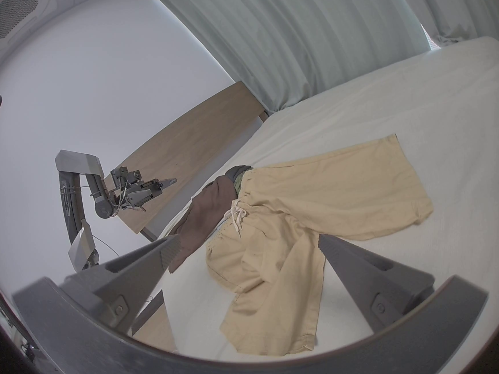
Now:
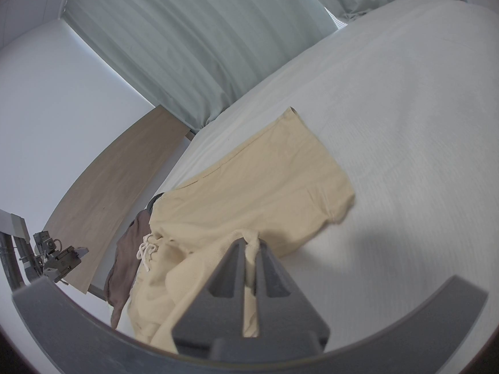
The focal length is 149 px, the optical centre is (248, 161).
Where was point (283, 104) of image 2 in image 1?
[382, 124]
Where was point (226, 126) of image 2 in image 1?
[314, 121]
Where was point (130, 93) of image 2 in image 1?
[213, 65]
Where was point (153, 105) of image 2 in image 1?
[233, 80]
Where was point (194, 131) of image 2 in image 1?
[268, 112]
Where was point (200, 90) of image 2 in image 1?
[284, 75]
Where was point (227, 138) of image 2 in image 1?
[319, 134]
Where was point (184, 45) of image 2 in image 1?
[276, 29]
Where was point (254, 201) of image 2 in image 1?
[369, 200]
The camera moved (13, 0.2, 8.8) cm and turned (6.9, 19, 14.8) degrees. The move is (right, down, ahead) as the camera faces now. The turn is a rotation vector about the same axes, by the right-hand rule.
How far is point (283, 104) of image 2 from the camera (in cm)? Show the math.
Same point in image 1: (382, 124)
Lens distortion: too large to triangulate
Estimated depth ≈ 35.6 cm
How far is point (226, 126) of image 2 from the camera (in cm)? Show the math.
Same point in image 1: (314, 121)
Lens distortion: too large to triangulate
Estimated depth ≈ 64.4 cm
